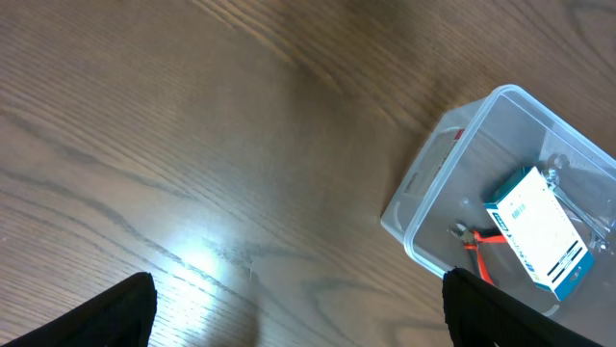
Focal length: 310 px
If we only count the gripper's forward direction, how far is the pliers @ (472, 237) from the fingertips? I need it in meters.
0.244 m from the fingertips.

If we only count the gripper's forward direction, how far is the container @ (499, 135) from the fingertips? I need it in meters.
0.296 m from the fingertips.

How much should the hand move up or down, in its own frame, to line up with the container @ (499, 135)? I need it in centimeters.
Move 5.4 cm down.

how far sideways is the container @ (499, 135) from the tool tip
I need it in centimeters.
Something like 23.4 cm right.

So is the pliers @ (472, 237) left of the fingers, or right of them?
My answer: right.

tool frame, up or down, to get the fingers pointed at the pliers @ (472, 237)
Shift down.

